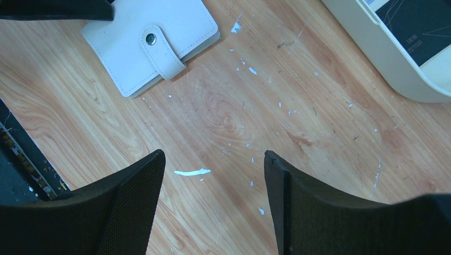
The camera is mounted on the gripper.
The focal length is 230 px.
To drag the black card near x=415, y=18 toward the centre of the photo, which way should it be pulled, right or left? left
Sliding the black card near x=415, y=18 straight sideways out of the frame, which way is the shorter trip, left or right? right
